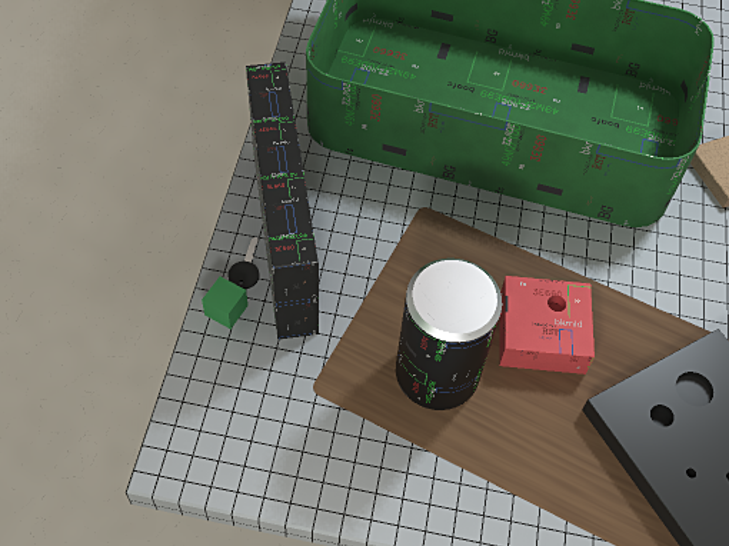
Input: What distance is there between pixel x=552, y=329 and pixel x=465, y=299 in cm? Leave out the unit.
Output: 13
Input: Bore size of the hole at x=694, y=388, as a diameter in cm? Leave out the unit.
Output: 3
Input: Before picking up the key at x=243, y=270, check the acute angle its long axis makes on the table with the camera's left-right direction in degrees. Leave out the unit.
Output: 85
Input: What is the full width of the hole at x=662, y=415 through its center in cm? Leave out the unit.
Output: 2
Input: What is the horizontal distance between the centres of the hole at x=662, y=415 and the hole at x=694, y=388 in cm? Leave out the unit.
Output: 4
